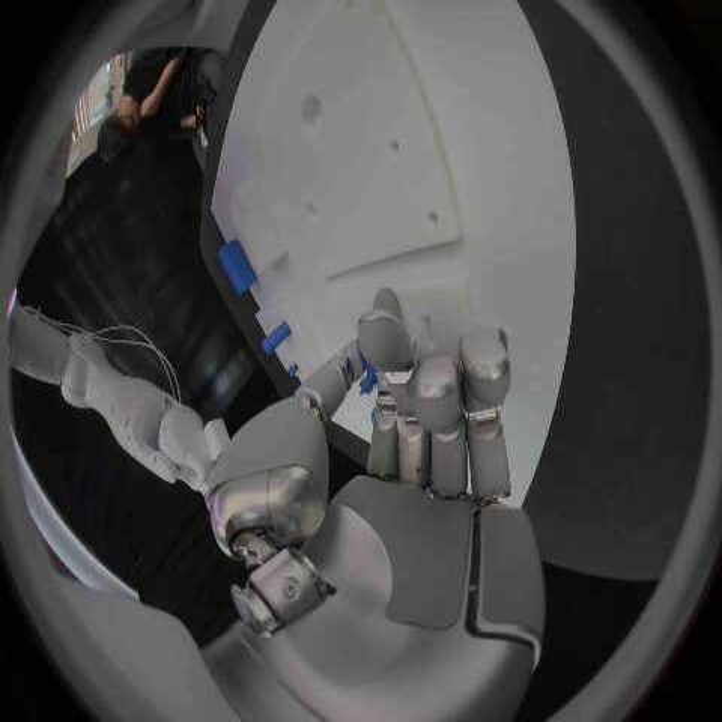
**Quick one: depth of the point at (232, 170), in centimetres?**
about 15.7 cm

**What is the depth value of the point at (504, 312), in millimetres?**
about 88 mm

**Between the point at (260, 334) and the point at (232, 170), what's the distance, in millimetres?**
about 320 mm

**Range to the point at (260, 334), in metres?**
about 0.439 m

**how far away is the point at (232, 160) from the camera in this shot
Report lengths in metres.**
about 0.147 m

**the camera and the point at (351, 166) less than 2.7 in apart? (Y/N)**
N

